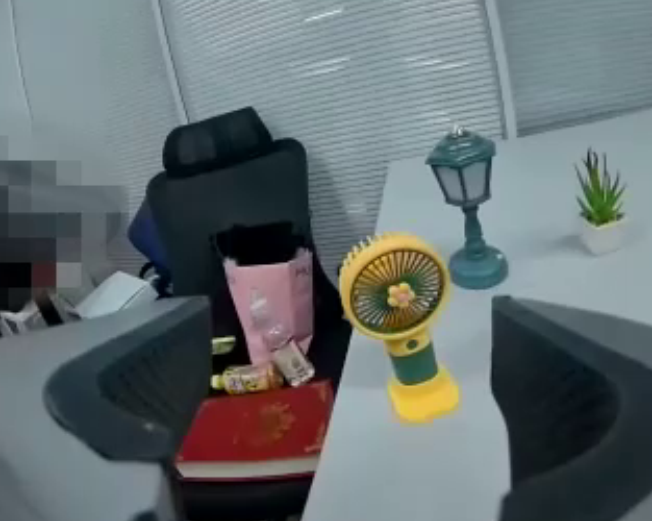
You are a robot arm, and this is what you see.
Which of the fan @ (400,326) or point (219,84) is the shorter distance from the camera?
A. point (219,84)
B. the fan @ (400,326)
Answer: B
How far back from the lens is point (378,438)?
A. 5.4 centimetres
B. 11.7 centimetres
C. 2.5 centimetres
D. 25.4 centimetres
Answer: D
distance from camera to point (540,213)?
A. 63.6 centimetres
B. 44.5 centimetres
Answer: B
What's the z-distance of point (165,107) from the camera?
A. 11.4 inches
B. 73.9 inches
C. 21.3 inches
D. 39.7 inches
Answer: D
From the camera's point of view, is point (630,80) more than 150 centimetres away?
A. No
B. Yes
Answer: A
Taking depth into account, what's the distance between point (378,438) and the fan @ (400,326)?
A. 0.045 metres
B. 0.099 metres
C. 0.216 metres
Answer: B
